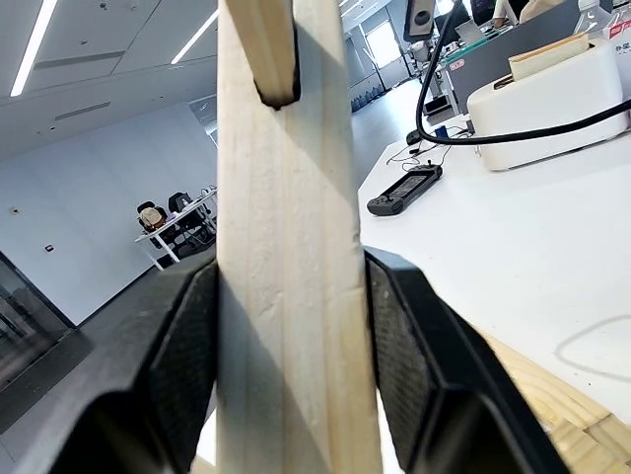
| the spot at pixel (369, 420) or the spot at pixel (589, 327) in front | The spot at pixel (369, 420). |
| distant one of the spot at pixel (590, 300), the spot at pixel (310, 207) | The spot at pixel (590, 300). |
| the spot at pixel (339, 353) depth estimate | 7.6 centimetres. |
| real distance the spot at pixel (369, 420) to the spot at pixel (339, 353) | 1.8 centimetres. |
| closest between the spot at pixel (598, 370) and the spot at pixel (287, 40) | The spot at pixel (287, 40). |
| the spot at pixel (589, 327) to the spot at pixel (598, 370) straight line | 3.9 centimetres. |
